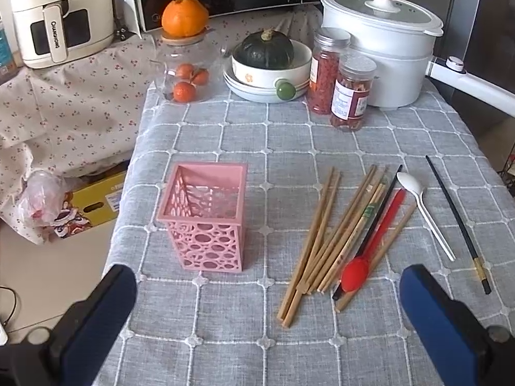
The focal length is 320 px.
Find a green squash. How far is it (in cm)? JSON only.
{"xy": [268, 49], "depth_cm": 51.0}
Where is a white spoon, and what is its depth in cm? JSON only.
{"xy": [410, 183], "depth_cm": 40.7}
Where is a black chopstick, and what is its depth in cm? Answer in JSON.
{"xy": [476, 260], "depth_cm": 32.6}
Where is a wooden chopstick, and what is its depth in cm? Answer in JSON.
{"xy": [379, 255], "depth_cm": 33.8}
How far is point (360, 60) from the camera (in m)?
0.44
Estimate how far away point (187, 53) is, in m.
0.51
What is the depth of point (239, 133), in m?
0.49
